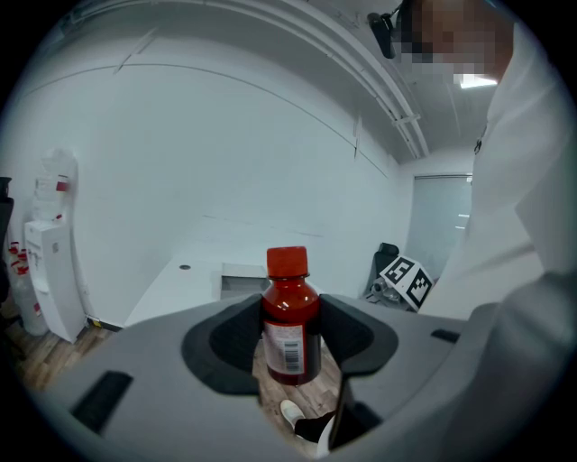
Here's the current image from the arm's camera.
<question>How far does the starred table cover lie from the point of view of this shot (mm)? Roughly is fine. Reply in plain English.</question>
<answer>I don't see any starred table cover in this image.</answer>
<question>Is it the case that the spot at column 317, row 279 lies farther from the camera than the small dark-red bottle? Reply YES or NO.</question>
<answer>YES</answer>
